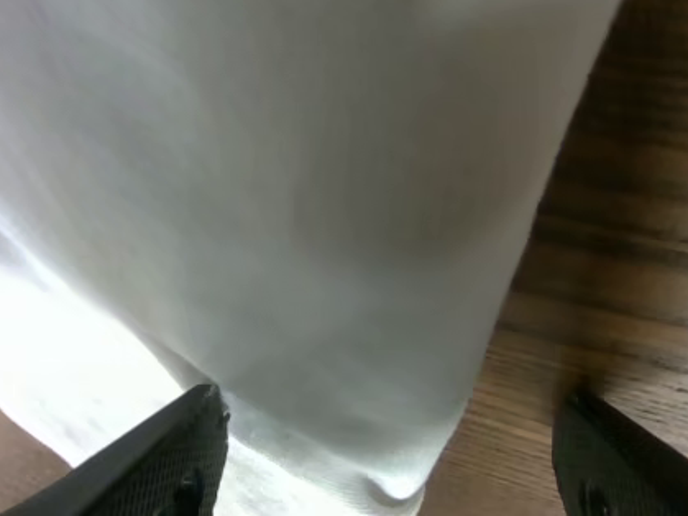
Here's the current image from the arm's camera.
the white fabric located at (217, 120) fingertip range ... 5.9 cm
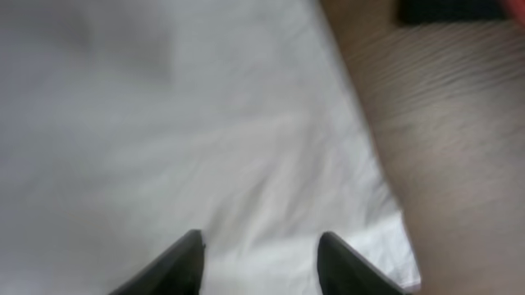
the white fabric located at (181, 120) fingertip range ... 11.5 cm
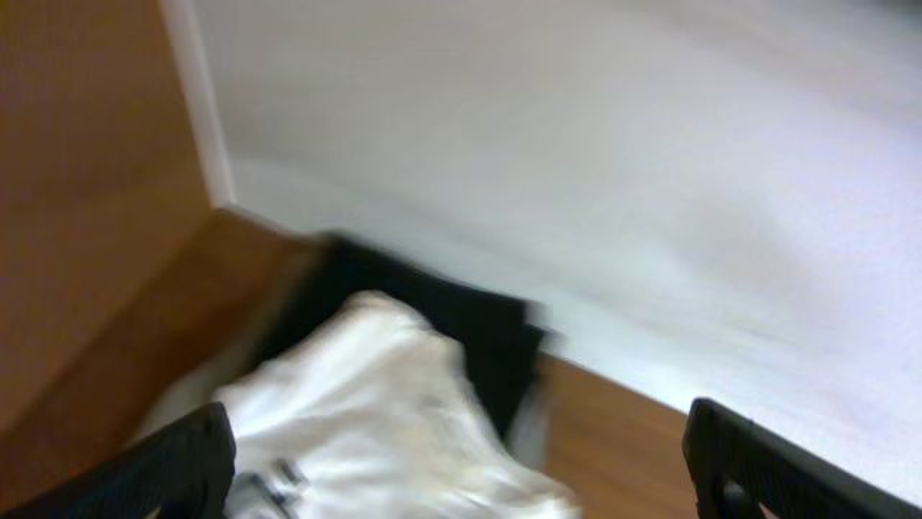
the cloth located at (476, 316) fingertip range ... 37.6 cm
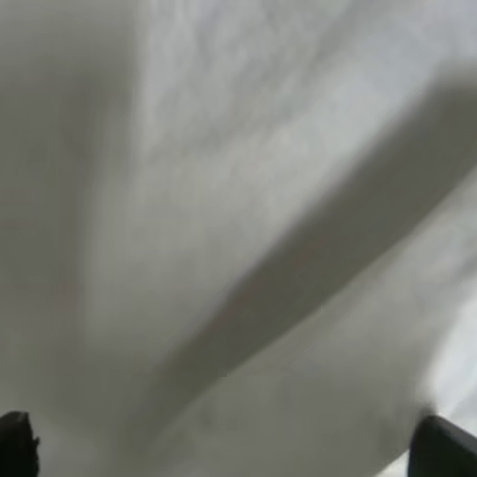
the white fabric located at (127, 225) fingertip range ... 6.2 cm
